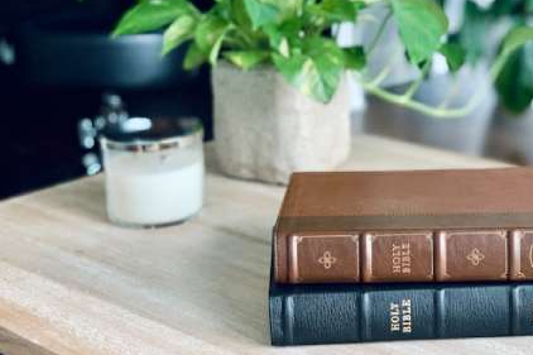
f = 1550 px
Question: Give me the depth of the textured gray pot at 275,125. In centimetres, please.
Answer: Approx. 140.3 centimetres

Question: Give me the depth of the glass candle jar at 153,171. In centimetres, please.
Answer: Approx. 132.0 centimetres

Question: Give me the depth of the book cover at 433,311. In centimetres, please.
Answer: Approx. 110.9 centimetres

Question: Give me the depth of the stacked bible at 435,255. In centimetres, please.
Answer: Approx. 110.9 centimetres

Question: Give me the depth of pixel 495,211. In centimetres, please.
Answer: Approx. 114.0 centimetres

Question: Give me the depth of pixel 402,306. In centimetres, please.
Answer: Approx. 110.7 centimetres

